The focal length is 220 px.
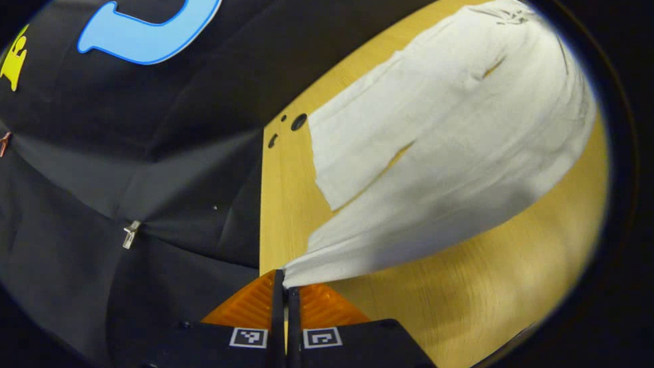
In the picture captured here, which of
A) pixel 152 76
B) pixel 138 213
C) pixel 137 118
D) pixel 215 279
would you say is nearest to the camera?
pixel 152 76

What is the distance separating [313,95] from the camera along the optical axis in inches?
20.21

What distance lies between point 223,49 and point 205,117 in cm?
22.4

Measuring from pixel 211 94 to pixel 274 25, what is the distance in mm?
249

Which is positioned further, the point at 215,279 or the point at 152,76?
the point at 215,279

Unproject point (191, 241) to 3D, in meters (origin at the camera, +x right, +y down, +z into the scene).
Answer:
(-0.417, 0.214, 0.556)

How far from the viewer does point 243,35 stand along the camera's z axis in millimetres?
330

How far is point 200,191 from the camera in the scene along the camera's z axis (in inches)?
22.69

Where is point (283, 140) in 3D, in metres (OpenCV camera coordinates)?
(-0.108, -0.124, 0.515)

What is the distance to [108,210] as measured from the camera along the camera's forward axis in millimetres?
379

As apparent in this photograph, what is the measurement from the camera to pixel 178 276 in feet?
1.541

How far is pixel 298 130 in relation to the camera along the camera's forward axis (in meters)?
0.484

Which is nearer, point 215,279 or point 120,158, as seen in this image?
point 120,158

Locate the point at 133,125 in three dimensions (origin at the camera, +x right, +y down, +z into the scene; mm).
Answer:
(-509, -179, 381)

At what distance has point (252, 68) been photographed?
16.53 inches

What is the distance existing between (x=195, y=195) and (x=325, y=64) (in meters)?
0.578

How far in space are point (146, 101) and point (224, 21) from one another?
0.967 feet

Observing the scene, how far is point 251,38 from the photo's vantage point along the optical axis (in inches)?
13.64

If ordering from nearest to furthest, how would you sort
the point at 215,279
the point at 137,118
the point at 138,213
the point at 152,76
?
the point at 152,76 → the point at 137,118 → the point at 138,213 → the point at 215,279

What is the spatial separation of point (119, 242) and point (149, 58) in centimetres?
57.3

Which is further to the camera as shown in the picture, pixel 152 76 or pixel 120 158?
pixel 120 158

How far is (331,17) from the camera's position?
0.356 metres

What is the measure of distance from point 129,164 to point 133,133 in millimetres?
111
